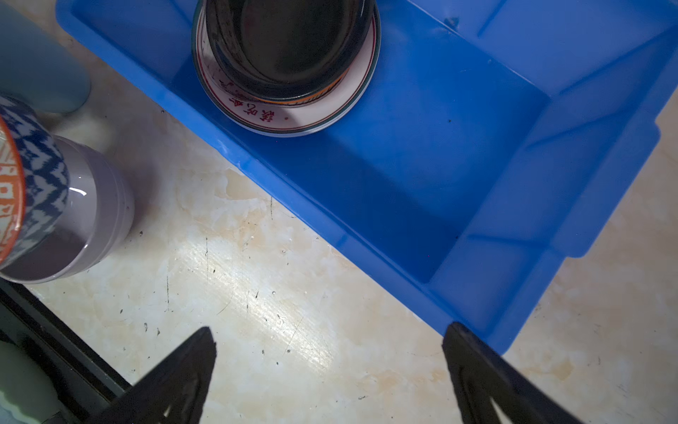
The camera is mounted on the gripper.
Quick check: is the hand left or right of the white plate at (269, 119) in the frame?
right

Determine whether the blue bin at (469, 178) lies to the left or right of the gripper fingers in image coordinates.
right

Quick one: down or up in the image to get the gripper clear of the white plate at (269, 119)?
down

